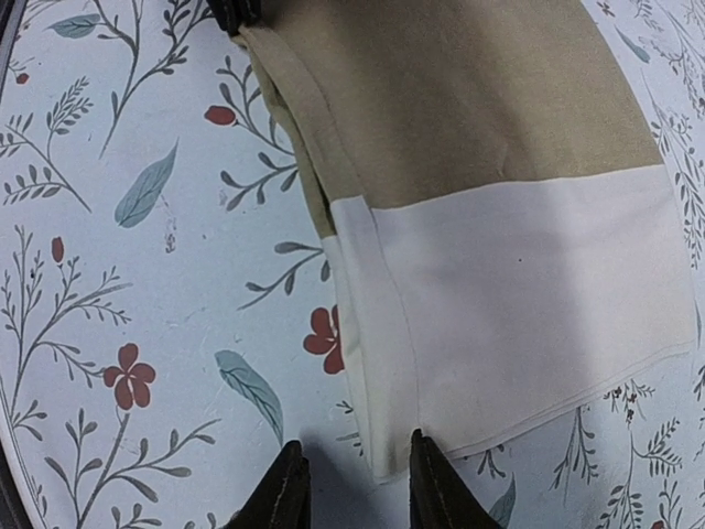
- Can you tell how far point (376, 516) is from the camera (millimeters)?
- I'd estimate 95 millimetres.
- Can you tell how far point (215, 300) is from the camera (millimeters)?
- I'd estimate 101 millimetres.
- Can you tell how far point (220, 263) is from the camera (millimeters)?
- I'd estimate 103 millimetres.
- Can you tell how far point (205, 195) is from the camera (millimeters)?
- I'd estimate 105 millimetres.
